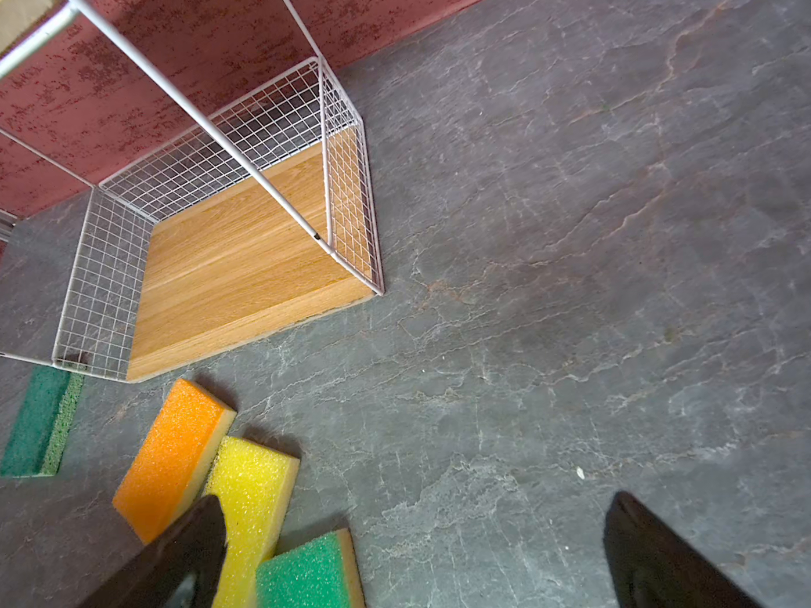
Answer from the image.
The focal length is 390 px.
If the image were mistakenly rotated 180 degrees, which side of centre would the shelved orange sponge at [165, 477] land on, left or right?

right

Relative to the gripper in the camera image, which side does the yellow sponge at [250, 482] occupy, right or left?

left

